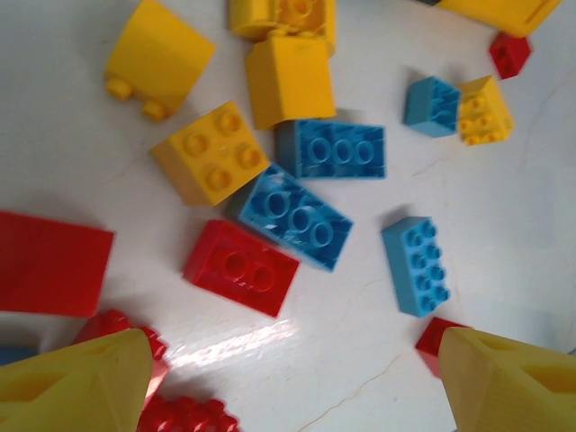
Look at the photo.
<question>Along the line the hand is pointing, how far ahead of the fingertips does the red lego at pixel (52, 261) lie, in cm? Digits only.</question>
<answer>3.1</answer>
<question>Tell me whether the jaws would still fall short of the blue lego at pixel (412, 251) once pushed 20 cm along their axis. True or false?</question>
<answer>False</answer>
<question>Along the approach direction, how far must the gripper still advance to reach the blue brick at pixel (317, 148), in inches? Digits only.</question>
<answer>4.6</answer>
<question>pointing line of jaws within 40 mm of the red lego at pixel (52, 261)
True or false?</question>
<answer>False</answer>
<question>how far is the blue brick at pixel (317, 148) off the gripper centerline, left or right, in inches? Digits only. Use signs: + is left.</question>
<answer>-0.5</answer>
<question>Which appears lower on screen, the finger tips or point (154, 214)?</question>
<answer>The finger tips</answer>
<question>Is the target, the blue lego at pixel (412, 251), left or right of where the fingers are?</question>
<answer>right</answer>
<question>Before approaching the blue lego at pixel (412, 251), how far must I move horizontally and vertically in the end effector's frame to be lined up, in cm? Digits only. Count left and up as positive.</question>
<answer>(-7.9, -5.0)</answer>
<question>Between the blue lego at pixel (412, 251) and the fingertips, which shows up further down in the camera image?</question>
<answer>The fingertips</answer>
